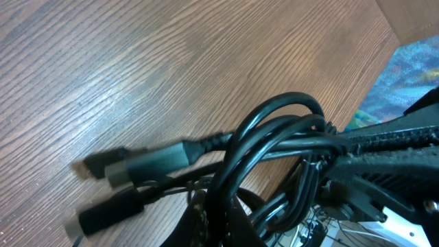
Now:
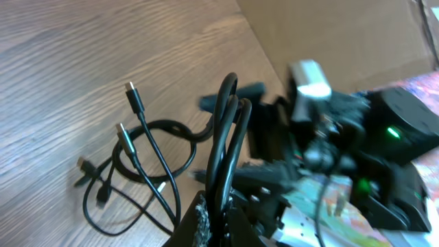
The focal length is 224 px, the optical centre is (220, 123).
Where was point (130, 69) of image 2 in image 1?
[174, 14]
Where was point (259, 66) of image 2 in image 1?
out of view
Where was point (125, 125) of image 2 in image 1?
[173, 82]
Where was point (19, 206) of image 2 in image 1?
[76, 171]
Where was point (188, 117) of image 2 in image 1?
[249, 69]
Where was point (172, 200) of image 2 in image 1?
hidden
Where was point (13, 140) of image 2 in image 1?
[61, 106]
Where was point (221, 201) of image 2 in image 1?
on the gripper
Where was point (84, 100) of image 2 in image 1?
[125, 57]
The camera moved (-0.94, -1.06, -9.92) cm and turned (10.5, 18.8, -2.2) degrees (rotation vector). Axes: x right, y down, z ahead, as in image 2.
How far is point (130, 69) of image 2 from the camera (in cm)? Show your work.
Same point in image 1: (174, 14)
Lens distortion: small
Corrected for the turn = (174, 14) rotated by (-10.5, -18.8, 2.2) degrees = (99, 48)
Parallax in x = 99 - 130 = -31 px
Pixels from centre = 99 - 220 = -121 px
Depth = (focal length * move right - pixels from centre * move ahead) / parallax = (224 * (-0.94) - (-121) * (-9.92)) / (-31) = (-210.56 - 1200.32) / (-31) = -1410.88 / (-31) = 45.5 cm
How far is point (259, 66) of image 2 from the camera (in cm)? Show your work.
Same point in image 1: out of view, so can't triangulate
Estimated depth ≈ 79.9 cm
